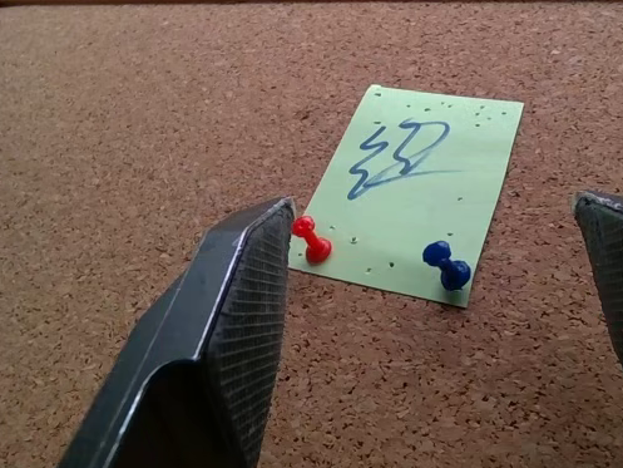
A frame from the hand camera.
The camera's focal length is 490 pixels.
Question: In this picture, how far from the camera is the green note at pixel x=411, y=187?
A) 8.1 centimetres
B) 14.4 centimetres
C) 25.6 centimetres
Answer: B

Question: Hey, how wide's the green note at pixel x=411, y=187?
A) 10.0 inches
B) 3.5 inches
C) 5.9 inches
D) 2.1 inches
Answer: D

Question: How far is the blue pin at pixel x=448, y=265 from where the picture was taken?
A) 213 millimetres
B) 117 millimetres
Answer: B

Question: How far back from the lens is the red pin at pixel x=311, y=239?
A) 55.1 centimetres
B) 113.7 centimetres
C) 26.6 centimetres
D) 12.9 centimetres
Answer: D

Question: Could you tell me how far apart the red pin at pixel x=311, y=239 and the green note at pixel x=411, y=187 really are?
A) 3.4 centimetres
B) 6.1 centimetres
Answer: A

